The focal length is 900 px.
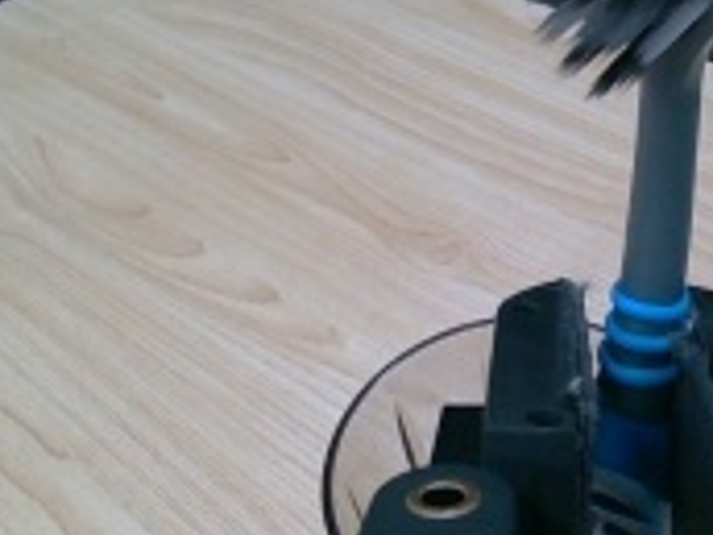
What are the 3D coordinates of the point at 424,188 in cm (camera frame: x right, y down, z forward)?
(3.2, -3.5, 40.6)

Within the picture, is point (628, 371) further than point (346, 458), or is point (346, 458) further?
point (346, 458)

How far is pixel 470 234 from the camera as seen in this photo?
1.237 feet

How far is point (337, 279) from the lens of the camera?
37.4 cm

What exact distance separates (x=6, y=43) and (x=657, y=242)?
55.8cm

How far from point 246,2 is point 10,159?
0.545ft

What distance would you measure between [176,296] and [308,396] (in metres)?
0.084

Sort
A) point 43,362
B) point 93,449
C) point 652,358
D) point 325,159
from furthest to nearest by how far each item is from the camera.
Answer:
point 325,159 > point 43,362 > point 93,449 > point 652,358

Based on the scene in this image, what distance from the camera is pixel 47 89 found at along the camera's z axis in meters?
0.534

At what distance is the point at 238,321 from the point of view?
36.9 cm

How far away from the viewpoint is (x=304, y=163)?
0.437 metres

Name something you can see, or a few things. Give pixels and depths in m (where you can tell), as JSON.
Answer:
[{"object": "toothbrush", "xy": [665, 163], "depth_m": 0.081}, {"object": "clear glass cup", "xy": [379, 437]}]

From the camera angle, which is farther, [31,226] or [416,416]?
[31,226]

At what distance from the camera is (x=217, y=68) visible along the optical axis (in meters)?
0.516

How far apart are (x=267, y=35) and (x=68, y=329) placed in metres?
0.223

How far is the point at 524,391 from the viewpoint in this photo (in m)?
0.082

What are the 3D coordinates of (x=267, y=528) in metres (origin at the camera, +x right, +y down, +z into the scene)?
(-0.027, 0.084, 0.295)

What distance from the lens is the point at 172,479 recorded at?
318 millimetres
